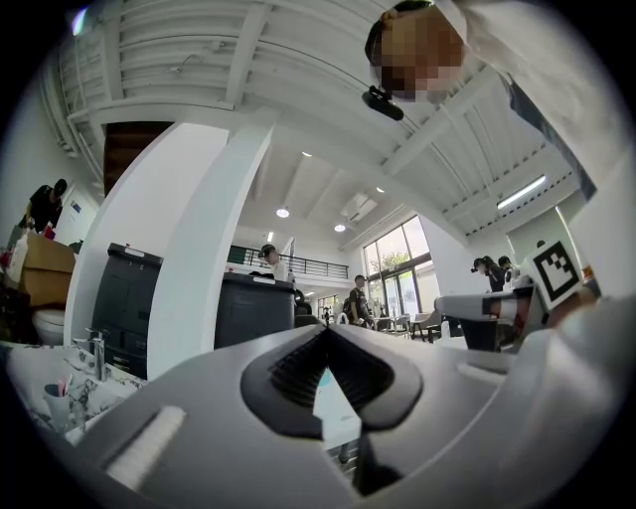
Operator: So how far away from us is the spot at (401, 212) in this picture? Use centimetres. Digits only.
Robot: 537.6
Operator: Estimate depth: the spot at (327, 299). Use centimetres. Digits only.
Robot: 769.0
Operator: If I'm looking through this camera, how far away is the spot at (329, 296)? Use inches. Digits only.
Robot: 302.1
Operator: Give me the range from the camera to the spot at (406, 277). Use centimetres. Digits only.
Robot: 535.8
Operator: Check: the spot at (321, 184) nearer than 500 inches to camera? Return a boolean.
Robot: True
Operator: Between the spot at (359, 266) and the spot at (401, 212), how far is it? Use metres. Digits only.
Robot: 3.193
